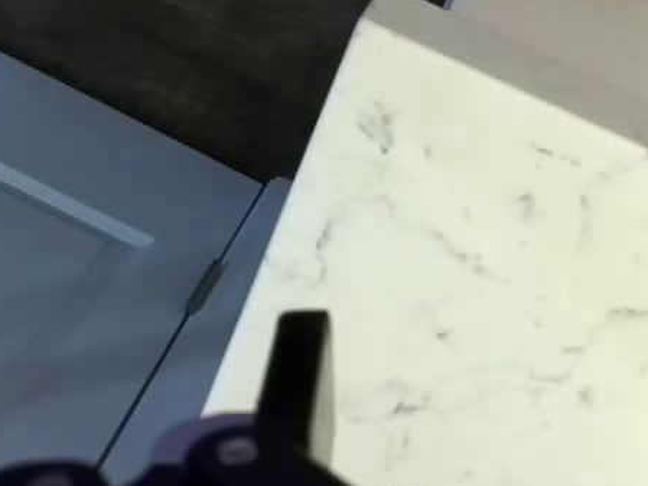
Input: Tell me the distance from the camera to pixel (x=293, y=72). (Unit: meters)
Output: 1.413 m
Input: Nearer to camera: pixel (x=319, y=103), or pixel (x=495, y=39)?
Output: pixel (x=495, y=39)
Input: the depth at pixel (x=554, y=193) (meters)?
Output: 0.367 m
Input: hey which is further back, pixel (x=357, y=192) or pixel (x=33, y=91)
Output: pixel (x=33, y=91)
Input: Is pixel (x=510, y=341) less than 1 m away from where the picture was taken? Return a boolean.
Output: true
Input: Now find how far pixel (x=293, y=72) is from pixel (x=554, y=193). (Unit: meters)
Output: 1.073 m
Input: how far is it pixel (x=495, y=39) to pixel (x=33, y=91)
(Unit: meters)
Output: 1.180 m
Input: What's the distance between pixel (x=357, y=192) and pixel (x=319, y=103) (meters)?
Output: 1.054 m
